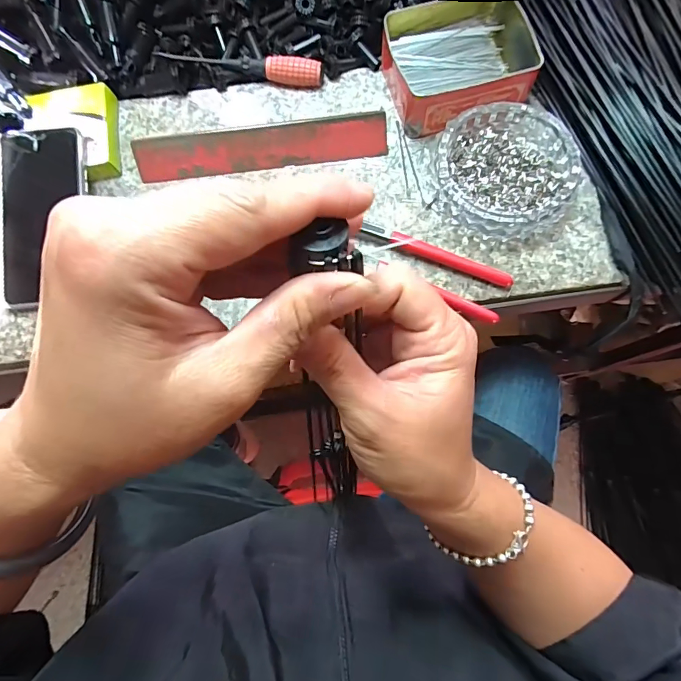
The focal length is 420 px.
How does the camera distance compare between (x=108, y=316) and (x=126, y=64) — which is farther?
(x=126, y=64)

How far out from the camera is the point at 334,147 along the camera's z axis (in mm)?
393

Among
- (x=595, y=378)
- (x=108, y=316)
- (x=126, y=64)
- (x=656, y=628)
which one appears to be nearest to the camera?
(x=108, y=316)

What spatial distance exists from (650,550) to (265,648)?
1.122 m

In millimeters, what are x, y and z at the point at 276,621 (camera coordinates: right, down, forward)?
(-36, 159, 238)

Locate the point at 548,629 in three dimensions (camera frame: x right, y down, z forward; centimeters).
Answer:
(11.6, 16.1, 23.4)

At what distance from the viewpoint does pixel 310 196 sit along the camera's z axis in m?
0.119

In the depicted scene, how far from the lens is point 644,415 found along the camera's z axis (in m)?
1.000

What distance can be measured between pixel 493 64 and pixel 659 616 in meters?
0.443

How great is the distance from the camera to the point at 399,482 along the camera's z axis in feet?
0.565

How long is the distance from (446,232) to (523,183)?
3.02 inches

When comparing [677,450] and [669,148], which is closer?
[669,148]

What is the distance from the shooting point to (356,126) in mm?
387

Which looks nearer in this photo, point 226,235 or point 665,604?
point 226,235

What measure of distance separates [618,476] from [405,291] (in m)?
1.128

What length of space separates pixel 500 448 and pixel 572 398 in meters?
0.769

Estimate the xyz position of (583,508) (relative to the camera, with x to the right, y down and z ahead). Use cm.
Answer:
(60.5, 41.8, 104.9)

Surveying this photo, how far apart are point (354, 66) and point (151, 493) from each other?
50.4 centimetres

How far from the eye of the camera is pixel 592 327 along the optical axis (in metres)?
1.027

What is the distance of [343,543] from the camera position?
14.08 inches

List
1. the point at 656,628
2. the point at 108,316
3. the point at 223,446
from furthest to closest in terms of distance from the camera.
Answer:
1. the point at 223,446
2. the point at 656,628
3. the point at 108,316

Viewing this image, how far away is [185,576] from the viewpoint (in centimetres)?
28.6

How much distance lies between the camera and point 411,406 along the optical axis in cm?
16.5
